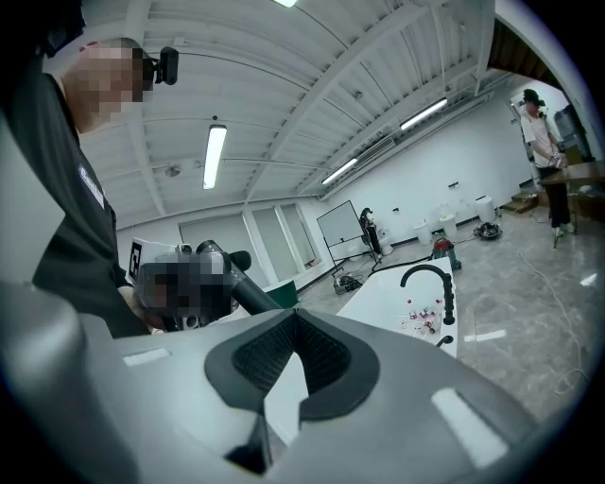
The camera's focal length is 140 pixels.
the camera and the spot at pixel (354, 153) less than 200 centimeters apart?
no
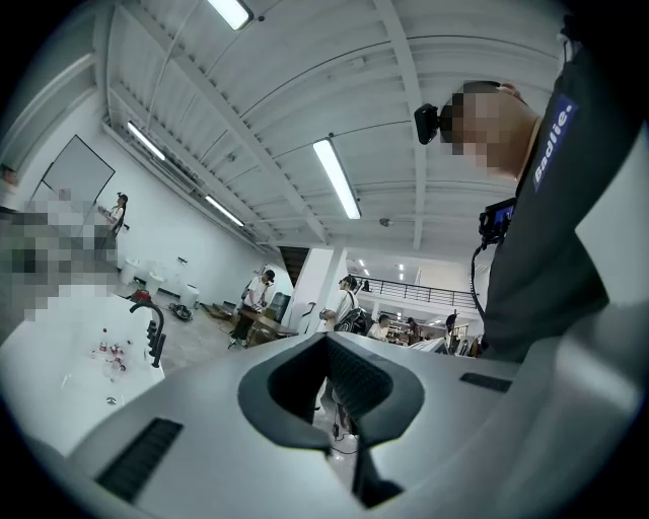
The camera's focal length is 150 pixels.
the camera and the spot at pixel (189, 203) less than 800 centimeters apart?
yes
